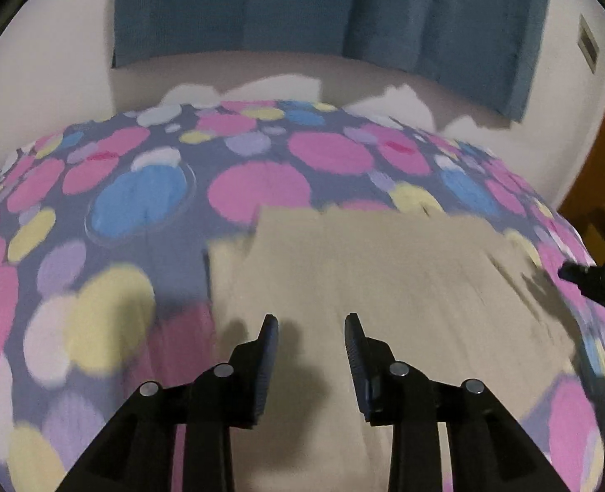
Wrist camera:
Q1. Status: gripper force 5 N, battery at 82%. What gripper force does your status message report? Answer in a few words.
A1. 5 N

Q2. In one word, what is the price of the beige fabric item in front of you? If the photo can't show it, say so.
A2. Unknown

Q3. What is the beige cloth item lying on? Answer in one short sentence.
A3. It is lying on a surface covered with a polka-dot fabric.

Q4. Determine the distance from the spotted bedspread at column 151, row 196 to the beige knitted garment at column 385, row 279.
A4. 11.3 inches

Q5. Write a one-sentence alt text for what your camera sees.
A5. Black gripper fingers reach toward a beige piece of clothing or cloth spread over a colorful dotted cover.

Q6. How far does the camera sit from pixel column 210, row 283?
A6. 8.1 inches

